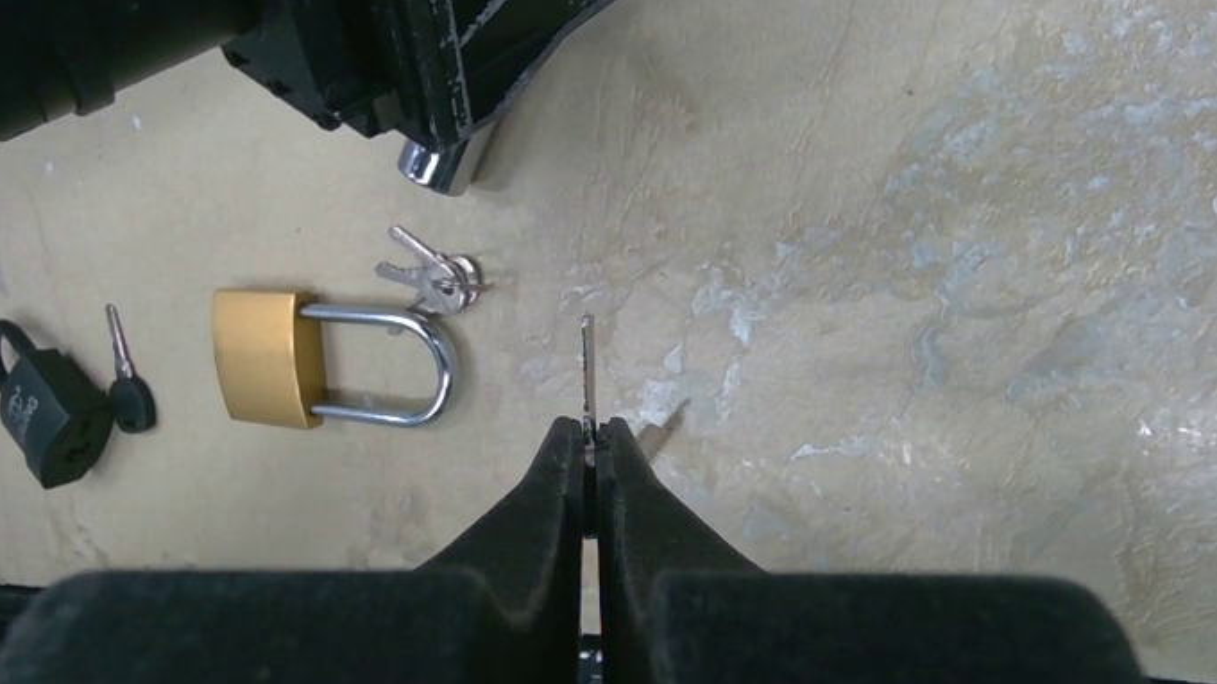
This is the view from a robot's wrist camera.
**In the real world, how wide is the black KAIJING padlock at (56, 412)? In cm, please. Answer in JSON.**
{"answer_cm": 4.8}

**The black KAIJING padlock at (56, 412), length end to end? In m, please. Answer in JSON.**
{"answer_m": 0.088}

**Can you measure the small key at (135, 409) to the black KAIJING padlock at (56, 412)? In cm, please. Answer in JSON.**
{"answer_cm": 3.6}

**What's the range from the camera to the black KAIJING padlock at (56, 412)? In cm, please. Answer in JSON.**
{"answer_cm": 37.0}

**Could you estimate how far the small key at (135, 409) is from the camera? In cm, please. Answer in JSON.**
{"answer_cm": 37.6}

